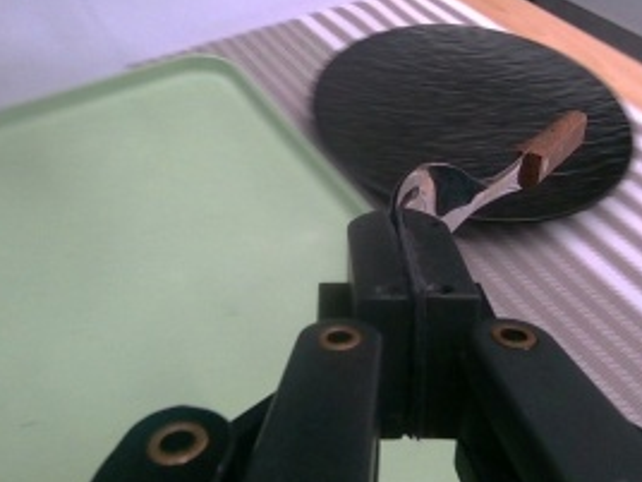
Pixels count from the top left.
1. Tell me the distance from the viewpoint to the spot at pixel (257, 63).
40.2 cm
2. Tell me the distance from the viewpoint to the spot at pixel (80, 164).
32.5 cm
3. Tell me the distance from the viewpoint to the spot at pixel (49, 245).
28.4 cm
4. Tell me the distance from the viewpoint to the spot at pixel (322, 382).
6.5 cm
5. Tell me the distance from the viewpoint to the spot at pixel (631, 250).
28.0 cm
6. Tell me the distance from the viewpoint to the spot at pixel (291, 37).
42.6 cm
